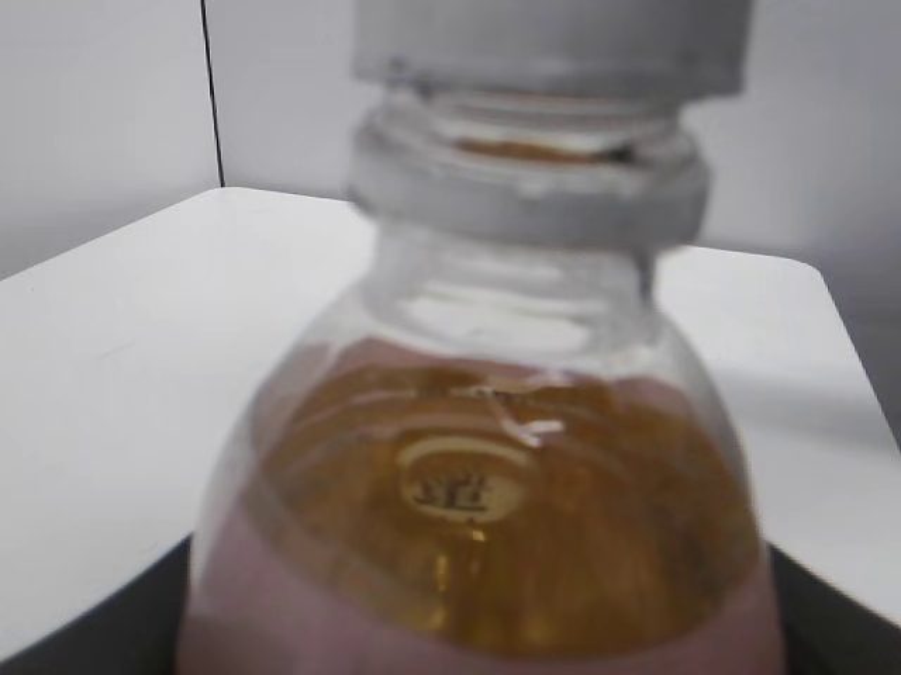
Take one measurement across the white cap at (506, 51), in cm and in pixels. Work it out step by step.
True span ≈ 33.1 cm
Edge pixels: (354, 51), (745, 51)
Apparent span = 745 - 354 = 391 px
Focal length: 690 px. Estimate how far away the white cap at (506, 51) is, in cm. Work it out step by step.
Distance = focal length · true span / apparent span = 690 · 33.1 / 391 = 58.4 cm
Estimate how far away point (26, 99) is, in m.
0.53
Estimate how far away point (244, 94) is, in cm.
67.4
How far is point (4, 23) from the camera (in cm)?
49.8
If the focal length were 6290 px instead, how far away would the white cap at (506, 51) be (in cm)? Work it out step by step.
Distance = focal length · true span / apparent span = 6290 · 33.1 / 391 = 532.5 cm
